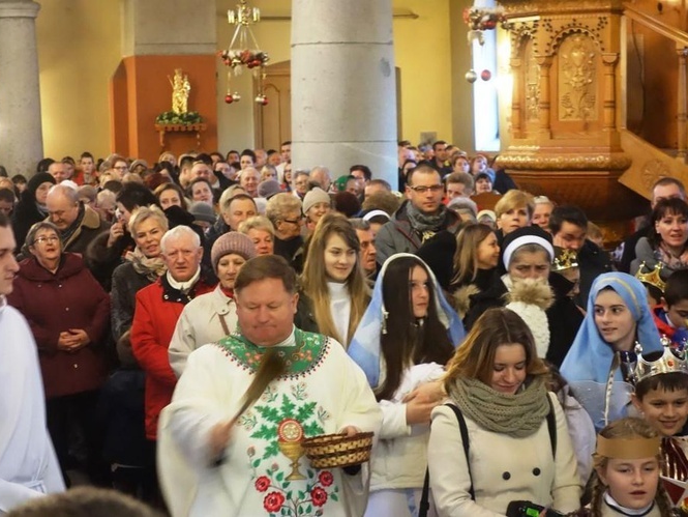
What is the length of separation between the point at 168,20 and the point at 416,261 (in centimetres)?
2279

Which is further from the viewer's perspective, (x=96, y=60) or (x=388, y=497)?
(x=96, y=60)

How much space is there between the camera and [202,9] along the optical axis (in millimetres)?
27866

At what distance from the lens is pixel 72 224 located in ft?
33.6

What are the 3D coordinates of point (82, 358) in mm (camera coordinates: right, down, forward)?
(-1499, 575, 8269)

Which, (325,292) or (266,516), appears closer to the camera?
(266,516)

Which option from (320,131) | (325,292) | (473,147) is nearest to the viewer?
(325,292)

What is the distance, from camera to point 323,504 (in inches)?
181

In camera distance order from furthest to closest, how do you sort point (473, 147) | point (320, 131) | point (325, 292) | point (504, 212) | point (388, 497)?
point (473, 147) → point (320, 131) → point (504, 212) → point (325, 292) → point (388, 497)

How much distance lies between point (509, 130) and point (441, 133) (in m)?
20.5

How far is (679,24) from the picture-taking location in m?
10.8

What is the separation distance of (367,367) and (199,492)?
1.40m

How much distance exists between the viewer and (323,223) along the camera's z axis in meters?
7.07

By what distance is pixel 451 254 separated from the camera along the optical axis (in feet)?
26.5

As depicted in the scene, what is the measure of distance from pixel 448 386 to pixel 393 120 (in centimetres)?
910

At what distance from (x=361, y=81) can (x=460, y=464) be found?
8866 millimetres

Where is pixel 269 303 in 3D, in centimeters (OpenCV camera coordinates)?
(-24, 14, 459)

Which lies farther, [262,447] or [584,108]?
[584,108]

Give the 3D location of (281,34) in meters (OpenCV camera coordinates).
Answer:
(-1.34, -4.83, 31.18)

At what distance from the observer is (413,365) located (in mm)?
5796

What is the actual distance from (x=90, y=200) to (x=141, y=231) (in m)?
5.71

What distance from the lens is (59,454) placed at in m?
8.37

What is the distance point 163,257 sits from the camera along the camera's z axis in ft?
24.6
